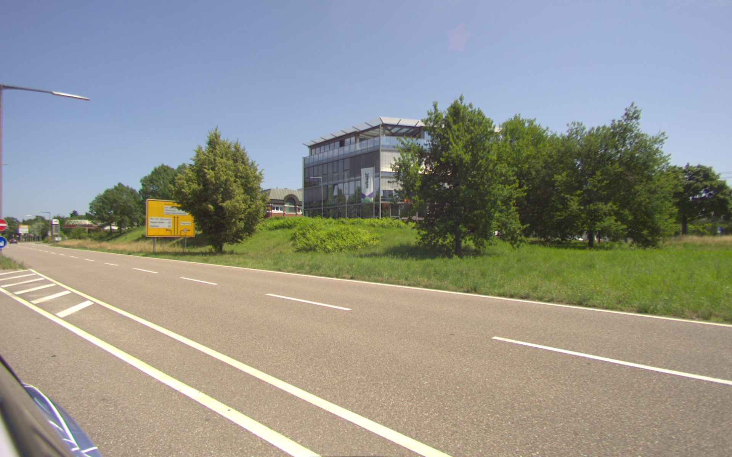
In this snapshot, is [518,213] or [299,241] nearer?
[518,213]

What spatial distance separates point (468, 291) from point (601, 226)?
23261mm

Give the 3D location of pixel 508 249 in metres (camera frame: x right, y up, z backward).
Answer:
(10.46, -1.50, -26.81)

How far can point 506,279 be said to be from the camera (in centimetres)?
1174

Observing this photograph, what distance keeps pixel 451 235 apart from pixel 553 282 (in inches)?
422

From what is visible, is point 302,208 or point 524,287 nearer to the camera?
point 524,287

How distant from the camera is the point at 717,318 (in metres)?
6.25

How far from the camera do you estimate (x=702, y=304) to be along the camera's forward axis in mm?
7241

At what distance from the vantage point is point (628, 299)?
7.68m

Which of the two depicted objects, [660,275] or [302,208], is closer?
[660,275]

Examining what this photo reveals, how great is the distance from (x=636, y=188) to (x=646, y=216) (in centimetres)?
243

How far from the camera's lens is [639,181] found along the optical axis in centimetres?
2997

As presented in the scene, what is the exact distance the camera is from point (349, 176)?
52.4m

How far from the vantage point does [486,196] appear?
22766 millimetres

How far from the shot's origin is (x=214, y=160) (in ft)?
97.9

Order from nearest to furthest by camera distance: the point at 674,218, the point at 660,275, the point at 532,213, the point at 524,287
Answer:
the point at 524,287 → the point at 660,275 → the point at 674,218 → the point at 532,213

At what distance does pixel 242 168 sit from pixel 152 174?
3561 cm

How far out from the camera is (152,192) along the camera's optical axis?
60.7 metres

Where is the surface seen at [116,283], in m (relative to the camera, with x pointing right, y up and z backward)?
(-8.14, -1.85, -12.71)

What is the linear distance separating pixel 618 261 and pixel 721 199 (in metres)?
41.0

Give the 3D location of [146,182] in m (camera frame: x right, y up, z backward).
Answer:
(-32.66, 6.69, -58.01)

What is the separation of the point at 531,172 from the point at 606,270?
23178mm

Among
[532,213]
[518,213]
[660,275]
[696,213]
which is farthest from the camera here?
[696,213]
